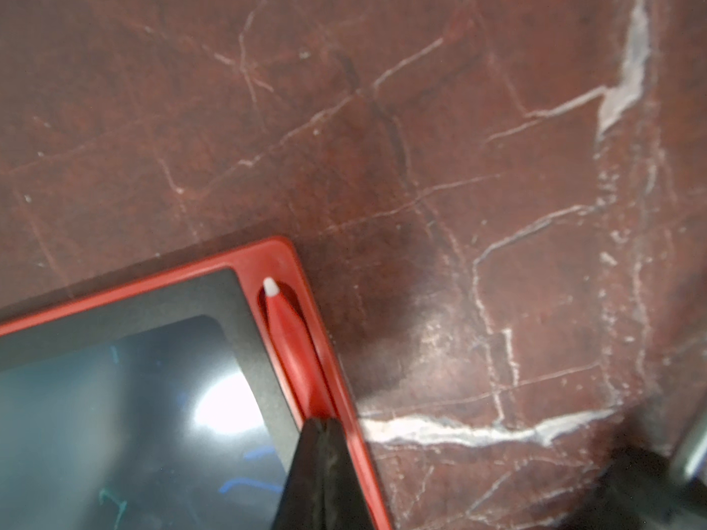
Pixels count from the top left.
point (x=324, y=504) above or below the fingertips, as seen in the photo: below
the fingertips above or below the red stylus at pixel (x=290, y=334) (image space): below
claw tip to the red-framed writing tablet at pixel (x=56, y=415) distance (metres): 0.080
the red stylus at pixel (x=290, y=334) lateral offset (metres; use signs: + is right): -0.008
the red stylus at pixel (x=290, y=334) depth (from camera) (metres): 0.086
